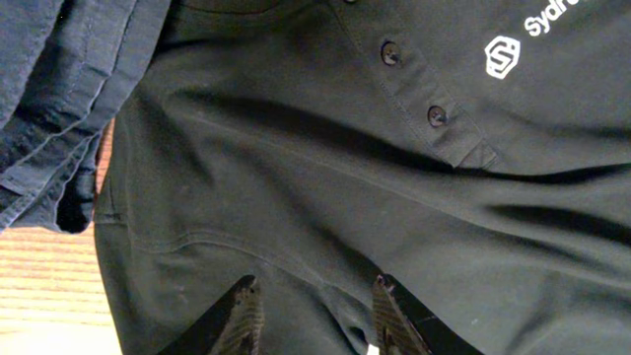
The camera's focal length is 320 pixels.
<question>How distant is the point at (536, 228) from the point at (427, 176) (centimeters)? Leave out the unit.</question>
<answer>8.8</answer>
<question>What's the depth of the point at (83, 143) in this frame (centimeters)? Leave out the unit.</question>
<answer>14.8</answer>
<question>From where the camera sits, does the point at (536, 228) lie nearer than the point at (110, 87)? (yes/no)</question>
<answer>no</answer>
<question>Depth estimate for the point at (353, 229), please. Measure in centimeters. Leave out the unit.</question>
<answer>21.0</answer>
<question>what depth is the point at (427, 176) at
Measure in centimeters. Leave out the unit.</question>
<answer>20.5</answer>
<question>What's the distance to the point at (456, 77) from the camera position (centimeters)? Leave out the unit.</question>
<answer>19.4</answer>
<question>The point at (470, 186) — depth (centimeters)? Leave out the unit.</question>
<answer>21.1</answer>
